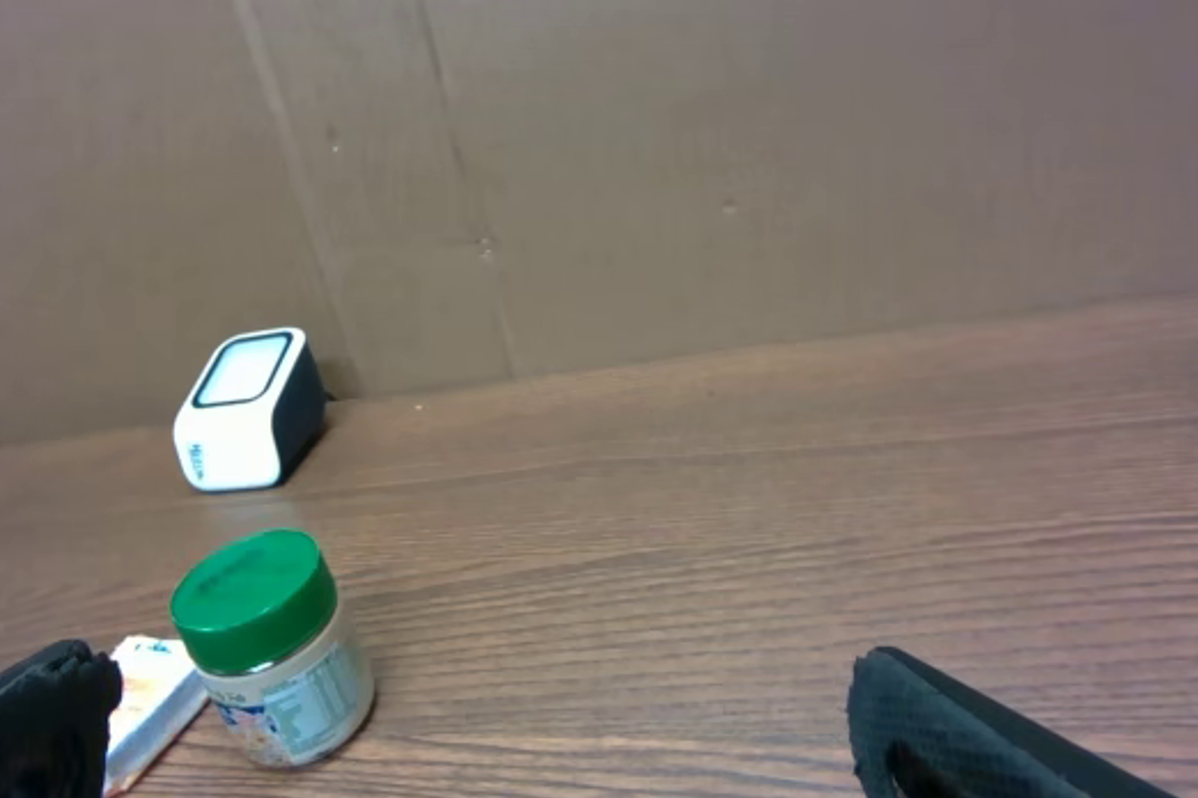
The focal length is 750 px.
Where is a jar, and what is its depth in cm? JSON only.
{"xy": [260, 617], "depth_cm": 29.1}
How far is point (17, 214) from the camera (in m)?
0.70
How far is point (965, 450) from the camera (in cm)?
41.6
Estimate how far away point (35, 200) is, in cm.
68.8
